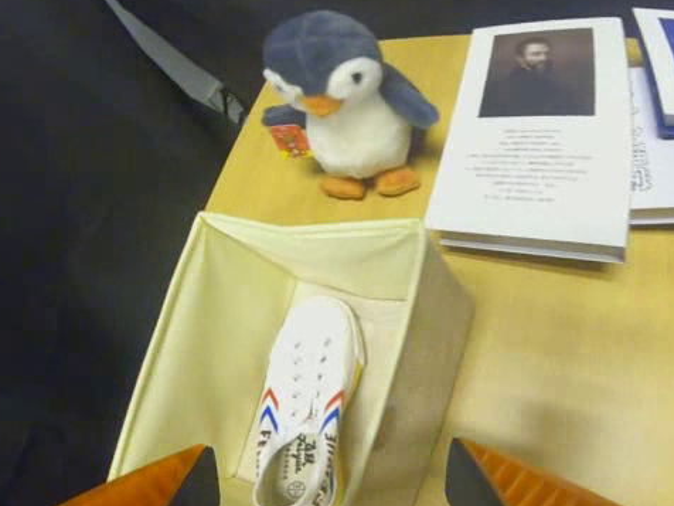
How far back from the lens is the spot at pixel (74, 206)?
31.3 in.
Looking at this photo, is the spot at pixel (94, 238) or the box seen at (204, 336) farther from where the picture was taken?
The spot at pixel (94, 238).
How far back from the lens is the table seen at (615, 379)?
12.7 in.
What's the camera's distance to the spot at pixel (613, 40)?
13.7 in.
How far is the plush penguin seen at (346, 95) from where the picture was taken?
14.3 in.
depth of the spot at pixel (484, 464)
4.8 in.
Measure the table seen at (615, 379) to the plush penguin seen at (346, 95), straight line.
13.8 in.
